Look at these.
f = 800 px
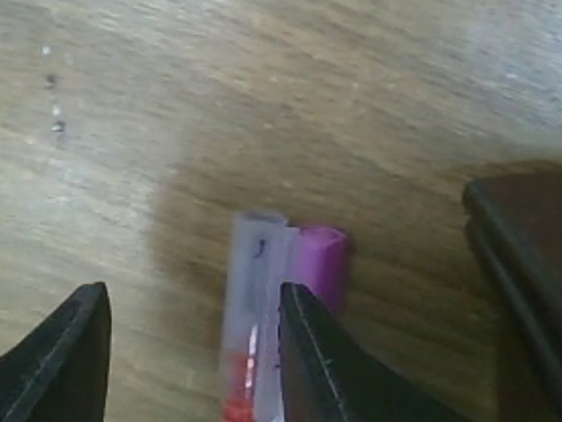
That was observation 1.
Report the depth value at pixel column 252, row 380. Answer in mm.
176 mm
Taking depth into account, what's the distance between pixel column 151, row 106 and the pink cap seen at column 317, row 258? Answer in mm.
47 mm
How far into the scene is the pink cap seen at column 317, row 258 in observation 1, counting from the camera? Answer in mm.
166 mm
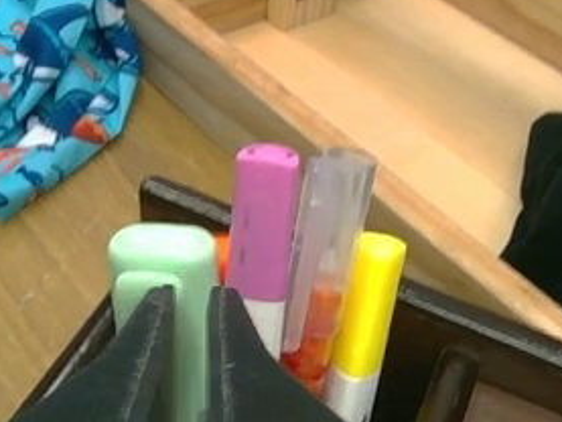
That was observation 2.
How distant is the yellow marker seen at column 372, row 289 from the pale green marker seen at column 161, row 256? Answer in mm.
46 mm
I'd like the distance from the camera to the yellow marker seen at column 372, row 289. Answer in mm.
171 mm
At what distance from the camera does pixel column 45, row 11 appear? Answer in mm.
432 mm
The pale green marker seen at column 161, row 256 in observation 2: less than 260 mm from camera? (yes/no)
Yes
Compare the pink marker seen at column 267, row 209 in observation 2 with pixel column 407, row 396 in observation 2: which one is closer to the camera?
The pink marker seen at column 267, row 209 in observation 2
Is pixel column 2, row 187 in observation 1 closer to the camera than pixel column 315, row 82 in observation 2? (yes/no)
Yes
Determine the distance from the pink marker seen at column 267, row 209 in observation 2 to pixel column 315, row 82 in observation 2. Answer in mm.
331 mm
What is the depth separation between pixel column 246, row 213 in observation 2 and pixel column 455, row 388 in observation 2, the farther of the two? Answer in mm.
25 mm
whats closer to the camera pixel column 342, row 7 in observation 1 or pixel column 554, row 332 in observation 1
Pixel column 554, row 332 in observation 1
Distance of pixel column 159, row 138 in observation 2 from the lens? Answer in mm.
430 mm
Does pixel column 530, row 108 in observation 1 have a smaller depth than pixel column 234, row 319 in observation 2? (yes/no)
No
